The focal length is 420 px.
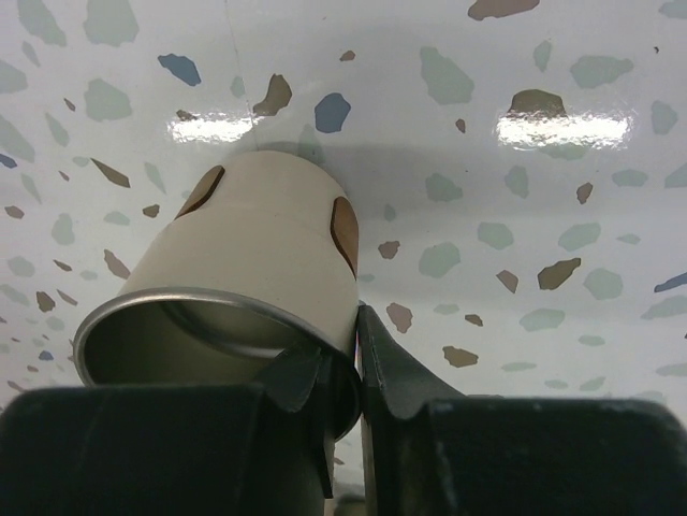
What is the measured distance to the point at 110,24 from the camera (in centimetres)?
14.6

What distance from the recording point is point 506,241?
173 millimetres

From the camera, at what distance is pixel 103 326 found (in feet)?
0.37

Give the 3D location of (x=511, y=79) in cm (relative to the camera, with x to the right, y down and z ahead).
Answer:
(5.1, -6.0, 13.5)

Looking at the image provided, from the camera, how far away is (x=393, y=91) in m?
0.14

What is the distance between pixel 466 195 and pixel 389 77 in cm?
5.3

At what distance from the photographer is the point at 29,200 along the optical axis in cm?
20.6

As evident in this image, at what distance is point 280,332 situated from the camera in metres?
0.16

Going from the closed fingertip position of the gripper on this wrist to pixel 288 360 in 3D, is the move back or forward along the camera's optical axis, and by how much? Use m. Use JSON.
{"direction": "back", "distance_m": 0.055}

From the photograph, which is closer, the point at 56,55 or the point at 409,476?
the point at 409,476

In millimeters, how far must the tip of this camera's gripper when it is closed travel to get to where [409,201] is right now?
53

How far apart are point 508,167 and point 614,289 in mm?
76

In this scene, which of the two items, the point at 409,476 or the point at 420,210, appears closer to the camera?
the point at 409,476

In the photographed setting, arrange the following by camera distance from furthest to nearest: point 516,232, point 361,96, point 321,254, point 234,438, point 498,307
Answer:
point 498,307 → point 516,232 → point 361,96 → point 321,254 → point 234,438

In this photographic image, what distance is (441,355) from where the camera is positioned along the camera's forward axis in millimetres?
223

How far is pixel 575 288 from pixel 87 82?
0.22 m

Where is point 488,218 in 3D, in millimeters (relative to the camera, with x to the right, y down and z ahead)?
(55, -18, 168)

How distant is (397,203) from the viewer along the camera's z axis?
0.562ft

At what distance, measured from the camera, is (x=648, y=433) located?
3.2cm

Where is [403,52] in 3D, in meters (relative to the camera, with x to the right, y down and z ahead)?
(0.017, -0.069, 0.136)

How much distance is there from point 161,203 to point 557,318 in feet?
0.62

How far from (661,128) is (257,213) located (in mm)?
133

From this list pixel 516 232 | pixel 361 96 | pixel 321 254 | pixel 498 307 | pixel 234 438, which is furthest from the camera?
pixel 498 307

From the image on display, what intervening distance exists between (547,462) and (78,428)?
3.5 cm

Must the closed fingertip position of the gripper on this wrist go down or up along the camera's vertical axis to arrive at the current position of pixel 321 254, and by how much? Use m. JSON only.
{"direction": "up", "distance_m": 0.021}

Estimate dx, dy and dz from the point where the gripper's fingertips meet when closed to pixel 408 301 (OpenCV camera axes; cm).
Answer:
(2.8, 0.0, 5.4)

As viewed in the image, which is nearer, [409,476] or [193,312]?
[409,476]
